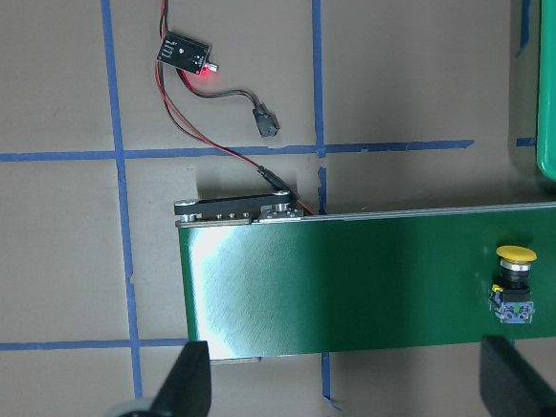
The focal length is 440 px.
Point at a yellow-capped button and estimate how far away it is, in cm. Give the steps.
Location: (509, 252)
Opposite edges: (497, 253), (535, 253)
Apparent span = 535 − 497 = 38 px
Physical span ≈ 3.9 cm
Depth = focal length × physical span / apparent span = 440 × 3.9 / 38 = 45.2 cm
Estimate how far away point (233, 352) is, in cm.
48.3
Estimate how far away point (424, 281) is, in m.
0.480
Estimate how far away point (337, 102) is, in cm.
52.5
